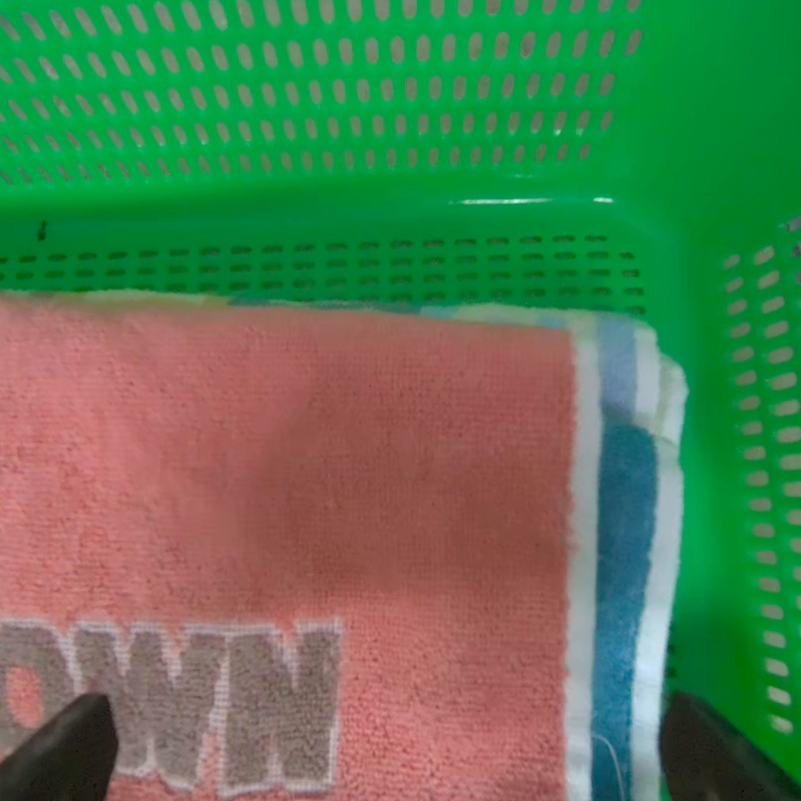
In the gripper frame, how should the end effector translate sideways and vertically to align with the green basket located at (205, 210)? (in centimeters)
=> left: 6.6 centimeters, up: 5.8 centimeters
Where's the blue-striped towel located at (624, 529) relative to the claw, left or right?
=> right
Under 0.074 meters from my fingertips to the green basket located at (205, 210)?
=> no
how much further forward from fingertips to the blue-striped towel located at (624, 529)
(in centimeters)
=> approximately 4.2 centimeters
